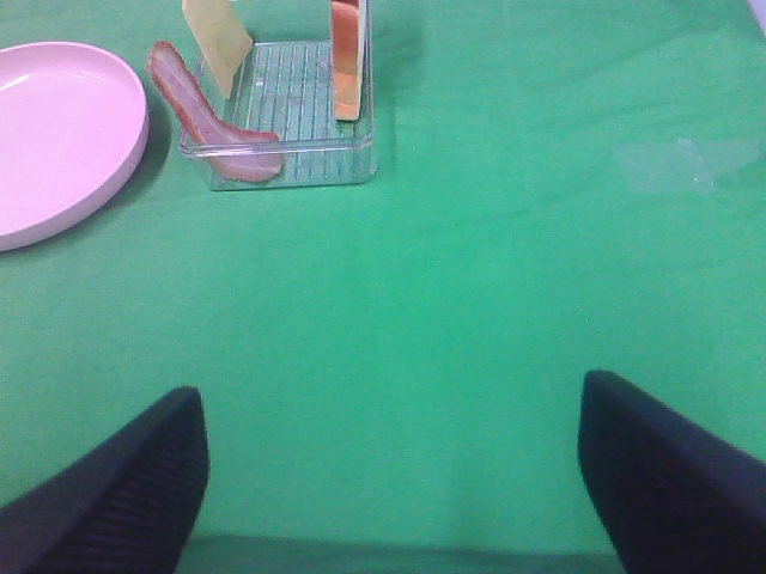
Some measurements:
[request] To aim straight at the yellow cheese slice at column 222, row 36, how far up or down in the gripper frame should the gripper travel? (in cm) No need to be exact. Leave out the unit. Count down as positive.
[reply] -7
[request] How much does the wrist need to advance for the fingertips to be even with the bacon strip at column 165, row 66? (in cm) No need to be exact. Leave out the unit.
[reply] 30
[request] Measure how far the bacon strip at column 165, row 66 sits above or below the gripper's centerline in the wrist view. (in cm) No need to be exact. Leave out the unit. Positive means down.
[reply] -5
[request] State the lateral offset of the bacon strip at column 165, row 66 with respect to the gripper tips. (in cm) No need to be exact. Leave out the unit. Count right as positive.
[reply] -13
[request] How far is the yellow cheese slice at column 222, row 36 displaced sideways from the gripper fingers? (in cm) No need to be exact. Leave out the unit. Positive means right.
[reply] -12
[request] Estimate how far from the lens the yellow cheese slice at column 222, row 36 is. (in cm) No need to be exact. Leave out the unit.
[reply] 48
